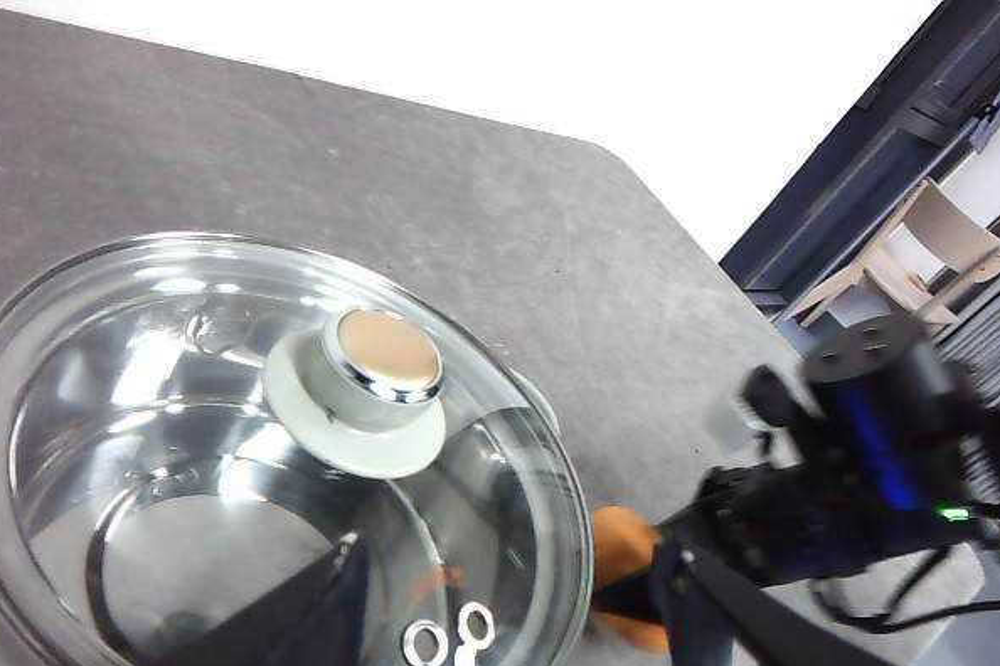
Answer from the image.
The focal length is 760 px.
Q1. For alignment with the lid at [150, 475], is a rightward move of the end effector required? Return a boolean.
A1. false

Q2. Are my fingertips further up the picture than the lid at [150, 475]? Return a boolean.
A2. false

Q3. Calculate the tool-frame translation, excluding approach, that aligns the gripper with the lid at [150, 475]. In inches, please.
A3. 6.6 inches to the left, 3.3 inches down

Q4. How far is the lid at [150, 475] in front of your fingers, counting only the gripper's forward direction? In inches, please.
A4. roughly 8.4 inches

